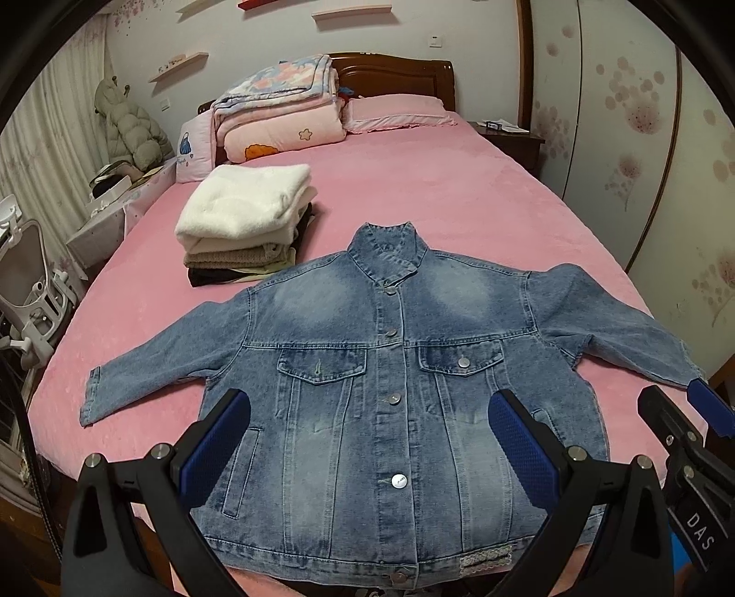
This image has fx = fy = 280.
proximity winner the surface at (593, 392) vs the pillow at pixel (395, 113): surface at (593, 392)
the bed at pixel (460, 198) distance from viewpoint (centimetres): 71
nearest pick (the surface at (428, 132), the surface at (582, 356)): surface at (582, 356)
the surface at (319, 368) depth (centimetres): 39
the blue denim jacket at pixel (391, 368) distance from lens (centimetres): 38
